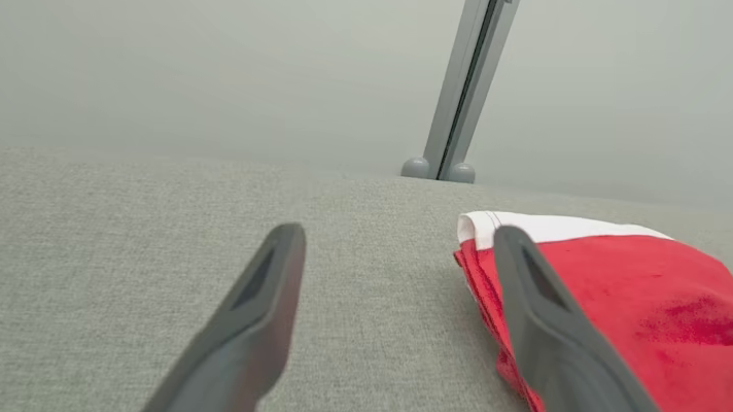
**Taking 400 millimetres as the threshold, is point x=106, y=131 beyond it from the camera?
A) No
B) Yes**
B) Yes

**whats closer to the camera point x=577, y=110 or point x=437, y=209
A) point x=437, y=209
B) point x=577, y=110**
A) point x=437, y=209

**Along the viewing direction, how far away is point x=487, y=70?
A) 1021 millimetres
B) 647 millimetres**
B) 647 millimetres

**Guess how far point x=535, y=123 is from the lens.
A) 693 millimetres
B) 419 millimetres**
A) 693 millimetres

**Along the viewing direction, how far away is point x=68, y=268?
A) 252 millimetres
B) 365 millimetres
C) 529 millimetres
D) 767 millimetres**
A) 252 millimetres

